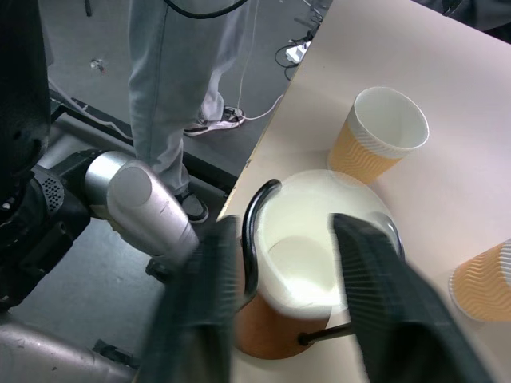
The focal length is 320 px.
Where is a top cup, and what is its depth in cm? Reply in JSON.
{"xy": [386, 127], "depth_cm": 30.6}
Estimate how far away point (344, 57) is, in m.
0.44
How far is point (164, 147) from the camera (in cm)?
87.1
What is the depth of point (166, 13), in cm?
53.2
